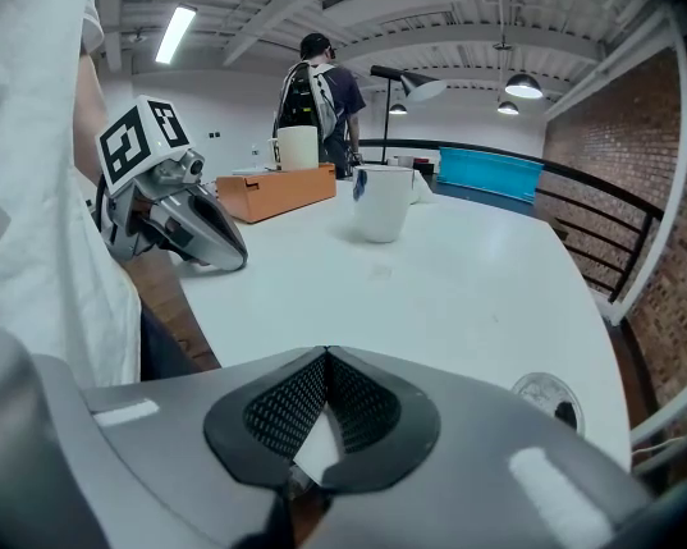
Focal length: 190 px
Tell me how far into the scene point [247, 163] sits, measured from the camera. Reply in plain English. From where the picture was taken, point [247, 163] is about 323.5 cm away.
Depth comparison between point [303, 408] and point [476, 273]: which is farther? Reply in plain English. Of the pair point [303, 408] and point [476, 273], the one farther out is point [476, 273].
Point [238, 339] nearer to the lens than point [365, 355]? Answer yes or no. no
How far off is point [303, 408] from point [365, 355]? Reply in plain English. From point [365, 355] to point [303, 408] it is 4.2 cm.
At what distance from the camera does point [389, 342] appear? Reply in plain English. From where the picture was taken, point [389, 342] is about 13.5 cm away.
